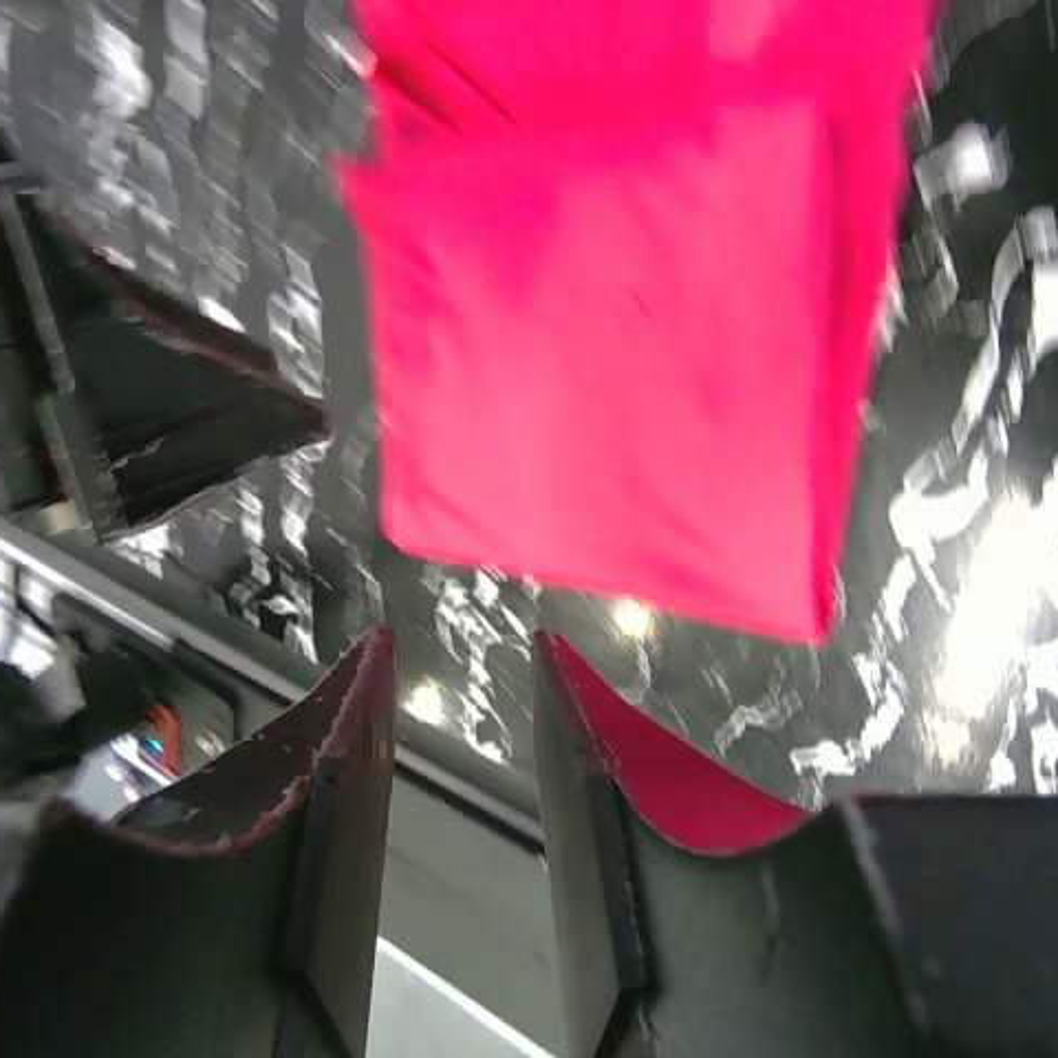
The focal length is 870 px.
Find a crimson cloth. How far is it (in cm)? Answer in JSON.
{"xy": [627, 208], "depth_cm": 29.0}
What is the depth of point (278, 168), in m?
0.41
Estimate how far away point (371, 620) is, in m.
0.46
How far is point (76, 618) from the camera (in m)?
0.63
